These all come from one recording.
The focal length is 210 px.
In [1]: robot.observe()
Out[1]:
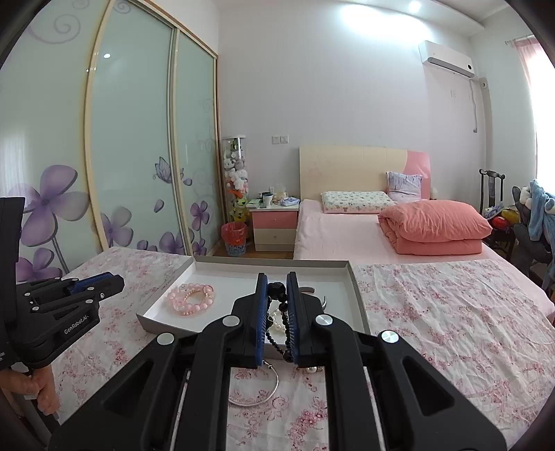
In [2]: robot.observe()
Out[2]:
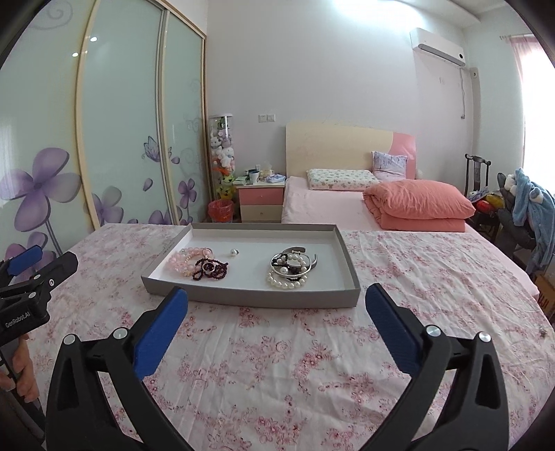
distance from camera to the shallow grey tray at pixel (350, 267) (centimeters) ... 31
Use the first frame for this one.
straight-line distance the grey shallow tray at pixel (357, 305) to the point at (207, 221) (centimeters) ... 193
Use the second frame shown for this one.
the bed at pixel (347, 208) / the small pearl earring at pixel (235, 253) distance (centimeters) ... 118
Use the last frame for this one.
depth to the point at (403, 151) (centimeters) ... 196
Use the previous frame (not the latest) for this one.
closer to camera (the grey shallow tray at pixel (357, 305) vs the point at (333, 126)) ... grey shallow tray at pixel (357, 305)
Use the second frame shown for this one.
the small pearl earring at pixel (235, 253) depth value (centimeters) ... 39
